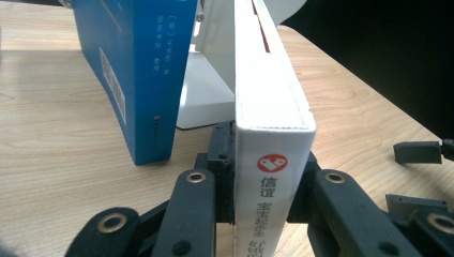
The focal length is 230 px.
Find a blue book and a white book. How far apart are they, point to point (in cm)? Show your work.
Blue book: at (136, 32), depth: about 10.5 cm
White book: at (274, 130), depth: about 5.5 cm
Offset in the image plane: about 6.8 cm
Depth offset = 10.5 - 5.5 = 5.0 cm
Straight-line distance = sqrt(offset in the image plane^2 + depth offset^2) = sqrt(6.8^2 + 5.0^2) = 8.4 cm
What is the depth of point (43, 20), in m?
0.27
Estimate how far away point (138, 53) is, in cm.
11.2
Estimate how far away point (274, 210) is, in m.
0.07
